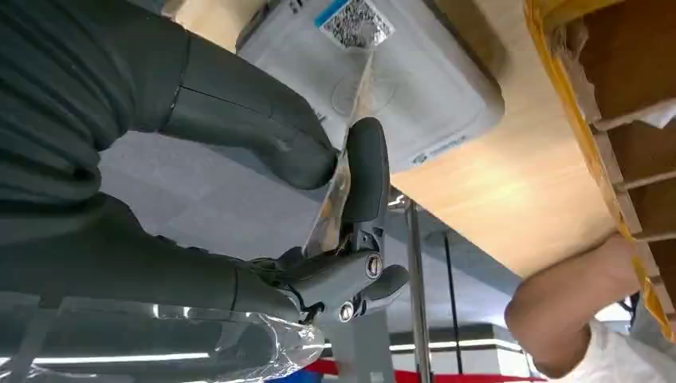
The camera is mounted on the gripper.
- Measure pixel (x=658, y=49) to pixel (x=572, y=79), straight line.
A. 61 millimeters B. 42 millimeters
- B
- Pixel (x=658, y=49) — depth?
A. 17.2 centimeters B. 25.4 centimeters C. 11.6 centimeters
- C
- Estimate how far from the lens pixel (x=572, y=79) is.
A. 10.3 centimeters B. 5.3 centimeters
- A
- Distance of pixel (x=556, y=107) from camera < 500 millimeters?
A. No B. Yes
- B
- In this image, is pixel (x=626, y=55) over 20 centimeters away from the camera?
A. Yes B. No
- B
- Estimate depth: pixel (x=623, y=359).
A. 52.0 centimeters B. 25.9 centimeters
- A
